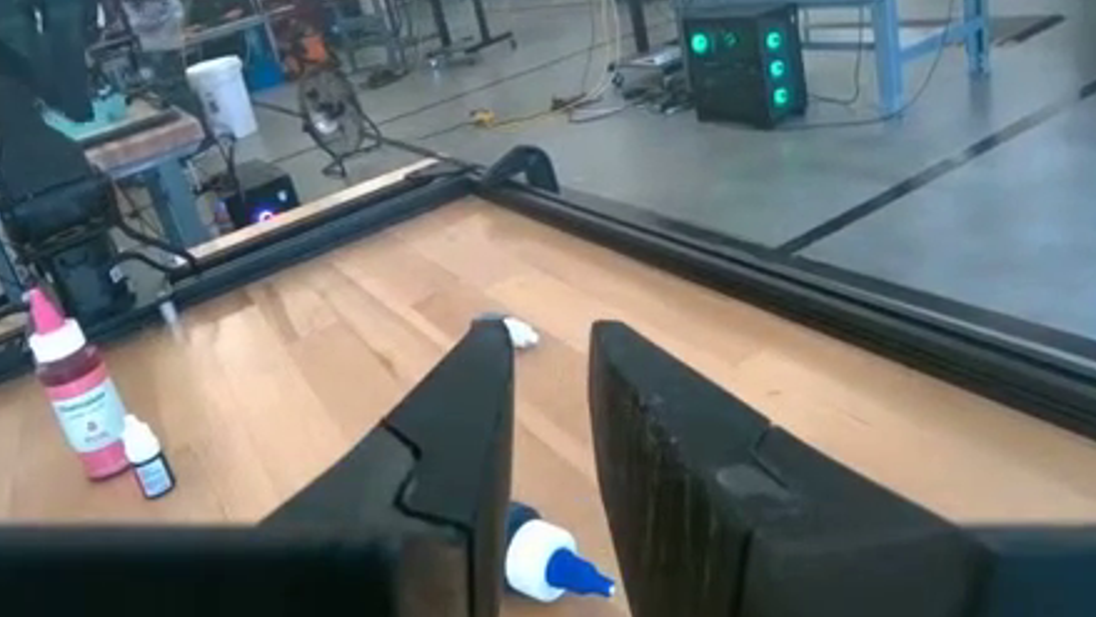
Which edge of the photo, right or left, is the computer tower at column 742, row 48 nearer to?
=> Right.
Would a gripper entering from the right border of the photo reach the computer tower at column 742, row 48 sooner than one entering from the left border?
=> Yes.
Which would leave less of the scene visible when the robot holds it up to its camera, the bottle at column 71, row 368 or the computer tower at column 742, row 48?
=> The computer tower.
